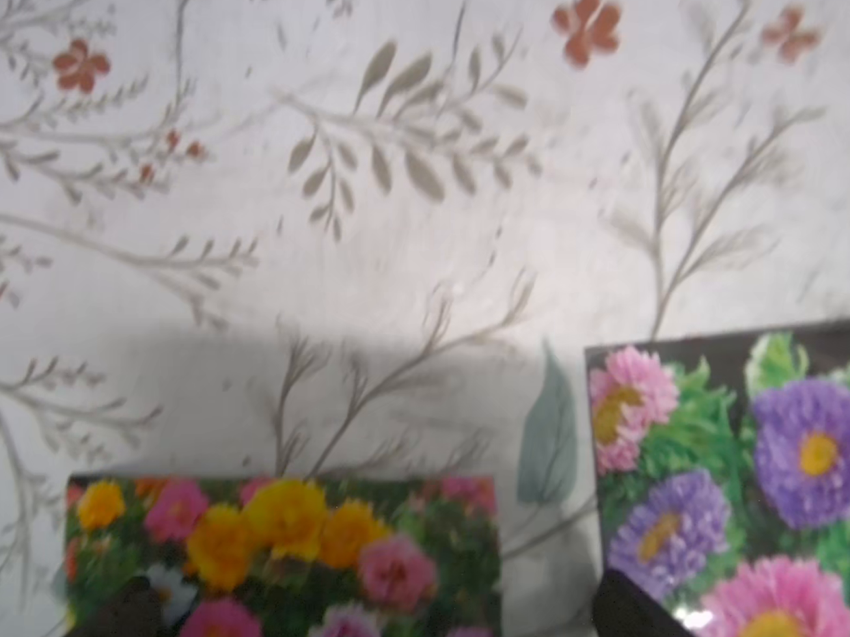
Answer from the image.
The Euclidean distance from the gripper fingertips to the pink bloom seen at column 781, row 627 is 9.0 cm.
